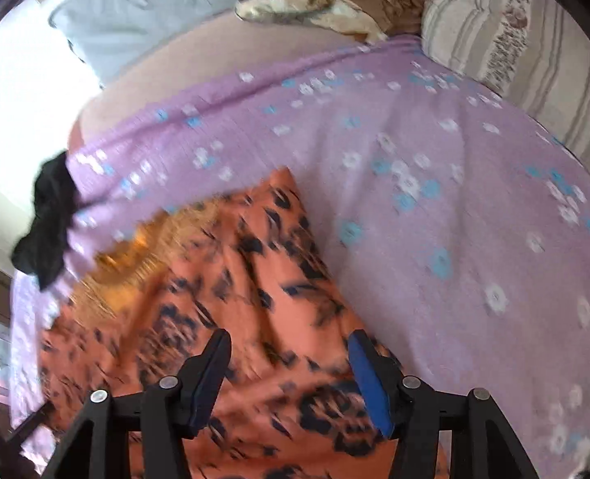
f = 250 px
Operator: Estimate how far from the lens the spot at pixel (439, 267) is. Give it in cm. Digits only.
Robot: 15.3
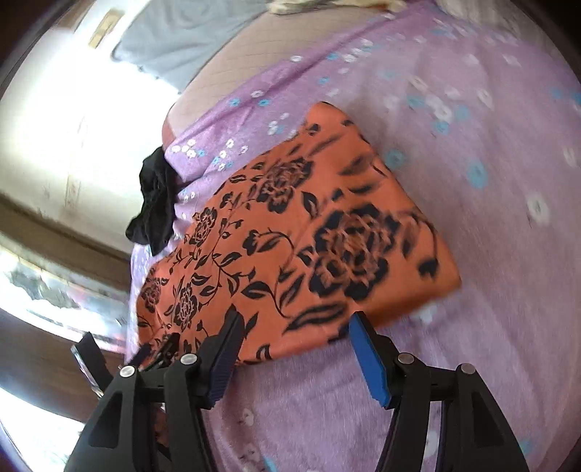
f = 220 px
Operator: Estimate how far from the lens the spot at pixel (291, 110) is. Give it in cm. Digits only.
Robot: 33.7
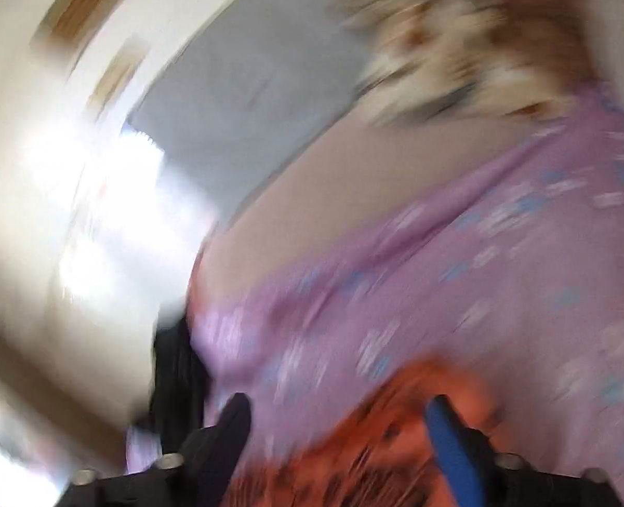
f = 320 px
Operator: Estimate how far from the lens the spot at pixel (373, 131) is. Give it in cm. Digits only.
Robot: 42.2
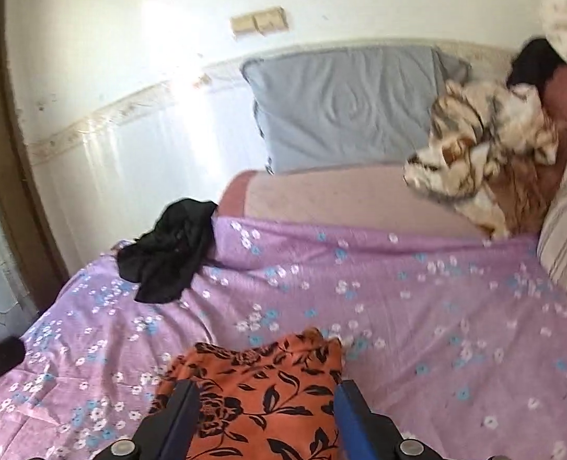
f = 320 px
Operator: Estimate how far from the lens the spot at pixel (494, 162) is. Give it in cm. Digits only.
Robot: 66.6
